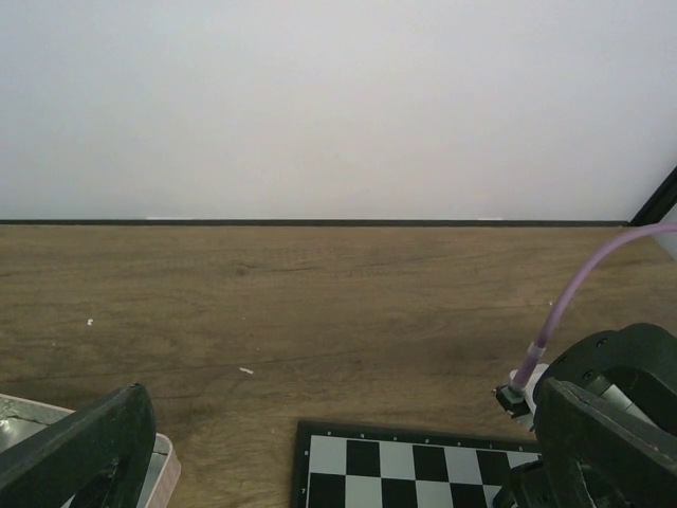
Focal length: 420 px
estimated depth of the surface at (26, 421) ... 359 mm
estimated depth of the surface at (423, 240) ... 645 mm
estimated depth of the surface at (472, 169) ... 660 mm
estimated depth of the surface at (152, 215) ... 605 mm
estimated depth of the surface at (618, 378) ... 189 mm
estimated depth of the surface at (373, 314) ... 523 mm
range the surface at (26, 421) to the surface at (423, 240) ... 522 mm
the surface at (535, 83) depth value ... 572 mm
